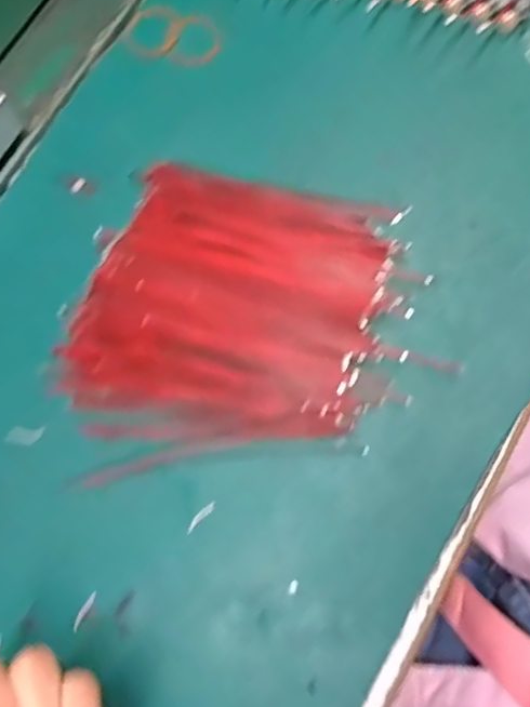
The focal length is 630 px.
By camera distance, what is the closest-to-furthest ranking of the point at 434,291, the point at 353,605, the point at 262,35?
1. the point at 353,605
2. the point at 434,291
3. the point at 262,35

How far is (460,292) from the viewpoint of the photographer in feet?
1.002

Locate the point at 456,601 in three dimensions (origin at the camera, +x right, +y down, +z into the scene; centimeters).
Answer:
(12.6, 16.3, 40.5)

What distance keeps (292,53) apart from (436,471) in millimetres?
243

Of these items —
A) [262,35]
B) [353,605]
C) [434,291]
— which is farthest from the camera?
[262,35]

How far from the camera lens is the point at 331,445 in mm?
295

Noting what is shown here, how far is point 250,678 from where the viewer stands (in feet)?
0.917

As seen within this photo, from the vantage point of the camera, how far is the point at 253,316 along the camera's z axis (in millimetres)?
307

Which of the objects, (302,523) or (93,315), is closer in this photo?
(302,523)

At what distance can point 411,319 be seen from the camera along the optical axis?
0.300m

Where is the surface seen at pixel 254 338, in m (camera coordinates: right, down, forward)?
(-0.005, -0.007, 0.306)

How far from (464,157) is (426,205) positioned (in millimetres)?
36

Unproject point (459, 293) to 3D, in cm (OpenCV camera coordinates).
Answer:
(9.6, -3.0, 30.5)

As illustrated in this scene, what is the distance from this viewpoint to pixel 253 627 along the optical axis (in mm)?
284

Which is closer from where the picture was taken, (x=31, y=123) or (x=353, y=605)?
(x=353, y=605)

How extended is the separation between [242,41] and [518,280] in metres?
0.206

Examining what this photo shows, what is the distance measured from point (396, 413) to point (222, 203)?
141 mm

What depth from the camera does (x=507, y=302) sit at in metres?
0.301

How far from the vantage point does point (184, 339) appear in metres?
0.310

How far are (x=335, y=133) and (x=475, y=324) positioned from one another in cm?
13.5

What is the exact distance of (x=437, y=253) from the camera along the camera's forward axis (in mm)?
316

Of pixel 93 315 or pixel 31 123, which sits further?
pixel 31 123

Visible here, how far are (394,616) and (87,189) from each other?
272mm
